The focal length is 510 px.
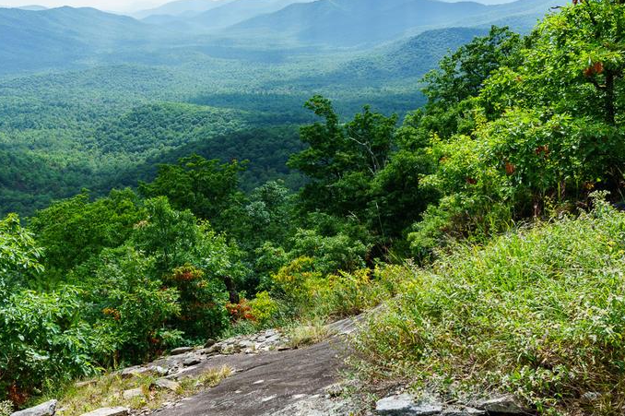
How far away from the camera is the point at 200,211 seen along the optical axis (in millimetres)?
35426

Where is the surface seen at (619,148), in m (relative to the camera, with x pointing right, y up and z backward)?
(4.39, 0.86, -7.54)

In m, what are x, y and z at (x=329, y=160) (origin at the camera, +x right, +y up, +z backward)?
(0.97, 2.78, -30.22)

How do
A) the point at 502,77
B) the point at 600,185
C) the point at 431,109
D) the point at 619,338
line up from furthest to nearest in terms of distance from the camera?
the point at 431,109 > the point at 502,77 > the point at 600,185 > the point at 619,338

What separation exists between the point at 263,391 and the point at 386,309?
1.65 m

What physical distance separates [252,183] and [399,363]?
75.0 meters

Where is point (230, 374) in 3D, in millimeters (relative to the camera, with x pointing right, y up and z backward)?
(-1146, -2316, -7035)

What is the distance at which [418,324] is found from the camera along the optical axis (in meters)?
4.23

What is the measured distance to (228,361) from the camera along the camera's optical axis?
26.7 ft

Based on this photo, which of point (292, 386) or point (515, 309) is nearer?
point (515, 309)

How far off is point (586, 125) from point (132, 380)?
25.6 ft

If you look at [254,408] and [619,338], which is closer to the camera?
[619,338]

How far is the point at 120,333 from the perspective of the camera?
12202 millimetres

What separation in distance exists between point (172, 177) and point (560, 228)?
31.5 m

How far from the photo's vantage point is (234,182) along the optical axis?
3822cm

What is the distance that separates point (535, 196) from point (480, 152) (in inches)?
48.2

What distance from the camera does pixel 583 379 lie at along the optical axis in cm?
312

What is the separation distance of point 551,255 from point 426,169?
58.5 feet

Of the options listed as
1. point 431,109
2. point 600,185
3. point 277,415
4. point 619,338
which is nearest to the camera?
point 619,338

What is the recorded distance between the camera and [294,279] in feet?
45.7

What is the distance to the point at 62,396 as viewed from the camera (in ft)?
25.9

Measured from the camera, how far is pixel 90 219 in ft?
83.4

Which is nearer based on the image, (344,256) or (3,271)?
(3,271)
